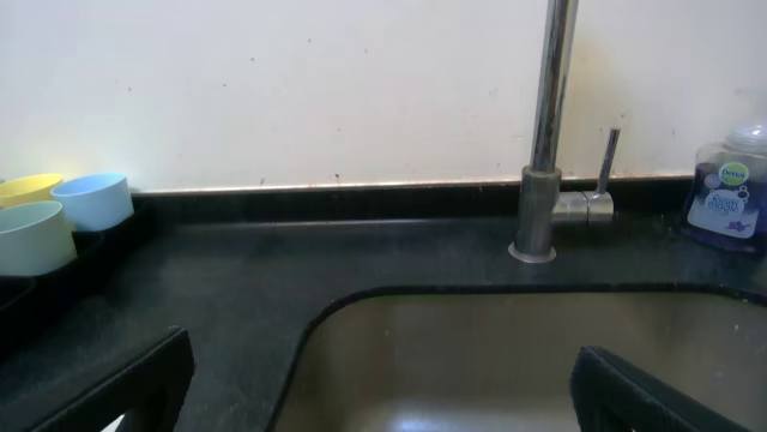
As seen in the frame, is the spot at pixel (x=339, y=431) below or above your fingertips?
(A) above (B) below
B

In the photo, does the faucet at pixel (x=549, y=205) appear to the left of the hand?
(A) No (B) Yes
A

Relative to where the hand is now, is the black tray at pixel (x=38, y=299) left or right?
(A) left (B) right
A

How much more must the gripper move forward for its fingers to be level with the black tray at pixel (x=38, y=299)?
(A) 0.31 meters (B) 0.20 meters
B

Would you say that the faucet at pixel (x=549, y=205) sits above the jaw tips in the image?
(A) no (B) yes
B

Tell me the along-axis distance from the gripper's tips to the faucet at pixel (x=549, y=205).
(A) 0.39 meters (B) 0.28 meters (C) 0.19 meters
B

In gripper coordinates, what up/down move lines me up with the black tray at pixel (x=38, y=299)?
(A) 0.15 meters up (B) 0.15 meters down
B

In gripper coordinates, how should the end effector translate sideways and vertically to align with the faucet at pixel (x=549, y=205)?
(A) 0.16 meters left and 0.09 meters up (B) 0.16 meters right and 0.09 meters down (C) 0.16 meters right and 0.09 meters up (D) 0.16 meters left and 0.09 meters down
B

